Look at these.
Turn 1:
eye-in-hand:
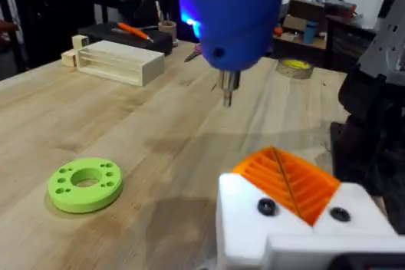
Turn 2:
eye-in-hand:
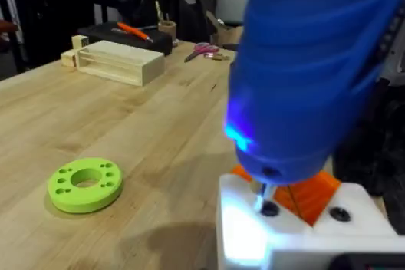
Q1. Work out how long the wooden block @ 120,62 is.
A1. About 21.8 centimetres

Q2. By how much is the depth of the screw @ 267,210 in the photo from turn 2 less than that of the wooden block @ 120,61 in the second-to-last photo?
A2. 54.7 centimetres

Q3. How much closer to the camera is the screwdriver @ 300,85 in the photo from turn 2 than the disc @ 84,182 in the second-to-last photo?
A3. 29.9 centimetres

